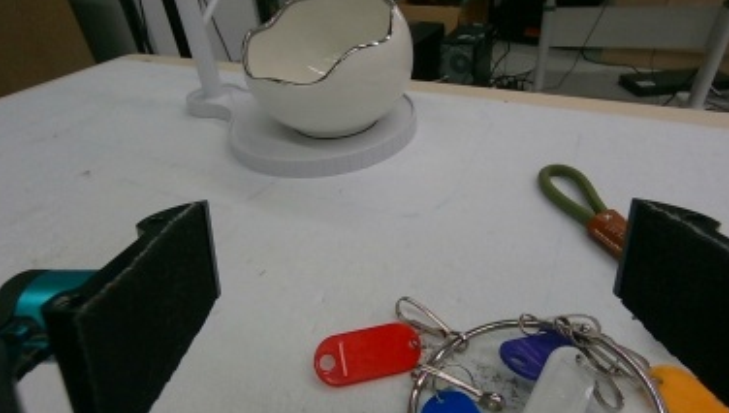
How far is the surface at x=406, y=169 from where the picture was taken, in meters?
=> about 0.319 m
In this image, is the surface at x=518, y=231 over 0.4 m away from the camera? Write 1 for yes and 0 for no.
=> 0
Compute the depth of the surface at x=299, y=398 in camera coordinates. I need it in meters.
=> about 0.181 m
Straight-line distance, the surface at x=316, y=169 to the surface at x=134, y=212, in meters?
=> about 0.134 m
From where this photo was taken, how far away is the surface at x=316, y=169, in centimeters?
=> about 31.8 cm
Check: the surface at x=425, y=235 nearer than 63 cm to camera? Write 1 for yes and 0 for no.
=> 1
